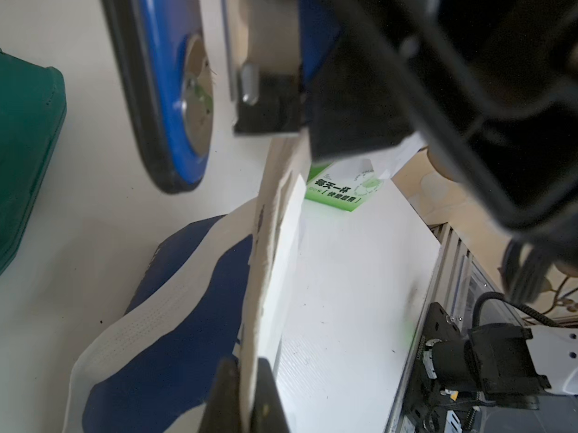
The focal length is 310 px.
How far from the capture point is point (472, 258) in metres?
0.744

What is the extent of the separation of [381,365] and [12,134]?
494mm

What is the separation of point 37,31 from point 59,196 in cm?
19.7

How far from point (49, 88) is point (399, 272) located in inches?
21.54

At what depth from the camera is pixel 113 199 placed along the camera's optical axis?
0.304 metres

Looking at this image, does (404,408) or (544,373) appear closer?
(544,373)

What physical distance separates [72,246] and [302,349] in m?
0.278

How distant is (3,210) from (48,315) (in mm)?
92

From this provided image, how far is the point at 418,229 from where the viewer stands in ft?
2.141

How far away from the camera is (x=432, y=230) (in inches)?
29.56

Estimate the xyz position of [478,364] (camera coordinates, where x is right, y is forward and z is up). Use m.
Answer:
(0.237, 0.444, -0.175)

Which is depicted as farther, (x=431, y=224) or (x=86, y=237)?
(x=431, y=224)

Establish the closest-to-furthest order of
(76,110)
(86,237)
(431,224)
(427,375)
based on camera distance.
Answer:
(86,237) < (76,110) < (427,375) < (431,224)

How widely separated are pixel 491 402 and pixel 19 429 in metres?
0.519

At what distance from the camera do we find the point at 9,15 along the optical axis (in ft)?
0.969

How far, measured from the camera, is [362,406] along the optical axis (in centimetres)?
41.8

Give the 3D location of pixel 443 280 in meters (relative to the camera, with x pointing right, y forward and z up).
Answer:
(0.284, 0.638, -0.110)

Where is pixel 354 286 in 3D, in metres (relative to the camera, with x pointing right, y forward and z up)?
(0.094, 0.486, -0.097)

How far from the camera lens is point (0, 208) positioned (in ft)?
0.651

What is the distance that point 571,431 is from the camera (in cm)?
71.1

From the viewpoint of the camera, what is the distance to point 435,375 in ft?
1.625

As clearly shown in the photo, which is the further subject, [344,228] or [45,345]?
[344,228]

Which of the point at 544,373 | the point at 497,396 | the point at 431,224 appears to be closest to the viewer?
the point at 544,373
